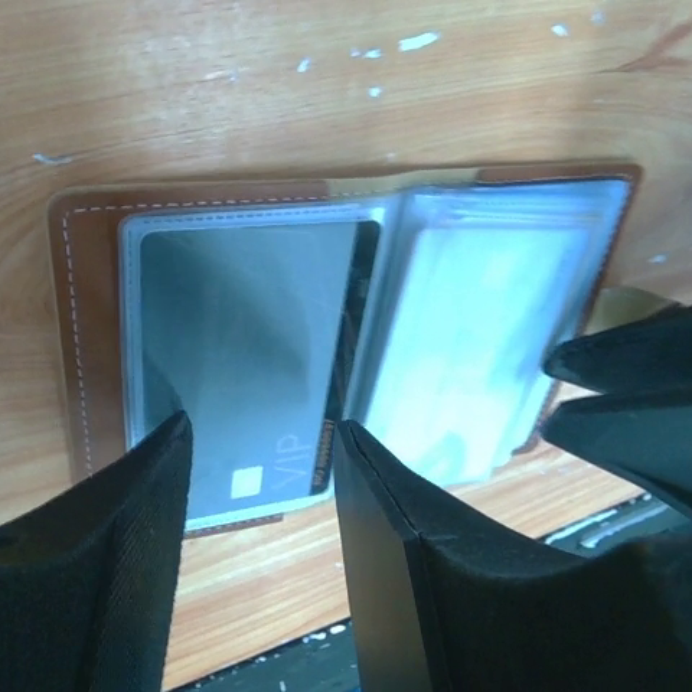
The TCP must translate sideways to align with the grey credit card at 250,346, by three millimetres left.
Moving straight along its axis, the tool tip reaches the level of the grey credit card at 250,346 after sixteen millimetres.
